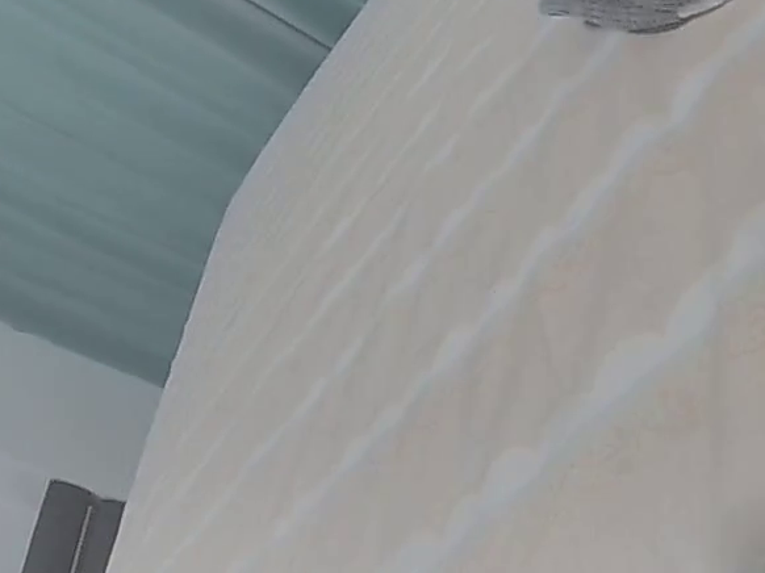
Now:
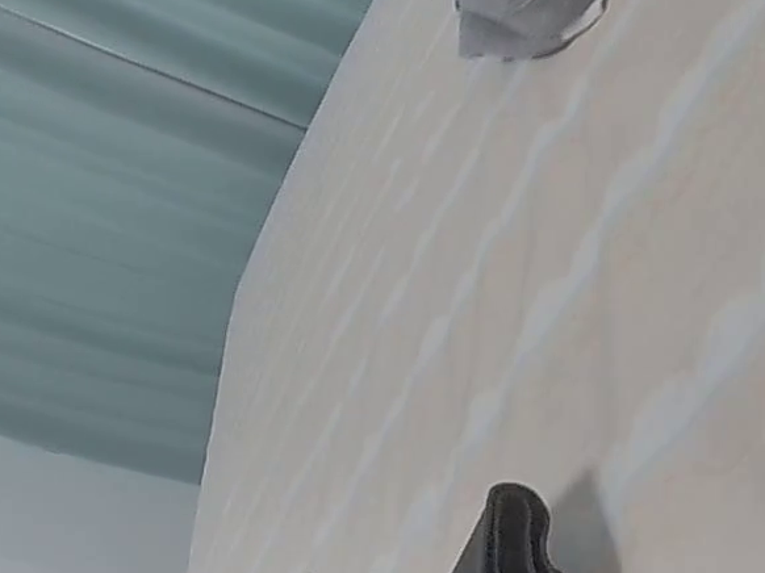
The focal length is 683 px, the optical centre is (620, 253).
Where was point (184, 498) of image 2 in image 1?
[141, 406]
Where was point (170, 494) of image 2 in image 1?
[130, 392]
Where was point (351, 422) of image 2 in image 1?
[336, 410]
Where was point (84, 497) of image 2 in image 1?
[43, 383]
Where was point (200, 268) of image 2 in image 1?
[196, 172]
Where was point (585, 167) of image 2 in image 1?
[700, 191]
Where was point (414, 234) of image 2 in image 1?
[443, 207]
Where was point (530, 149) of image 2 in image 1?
[616, 144]
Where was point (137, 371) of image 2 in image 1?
[115, 265]
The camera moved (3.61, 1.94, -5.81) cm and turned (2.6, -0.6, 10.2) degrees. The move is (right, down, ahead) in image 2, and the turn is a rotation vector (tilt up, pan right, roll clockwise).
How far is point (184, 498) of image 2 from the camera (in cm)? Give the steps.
Match in image 1: (141, 406)
Lens distortion: too large to triangulate
Depth: about 224.1 cm
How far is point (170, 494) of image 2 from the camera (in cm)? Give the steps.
Match in image 1: (130, 392)
Lens distortion: too large to triangulate
Depth: about 221.7 cm
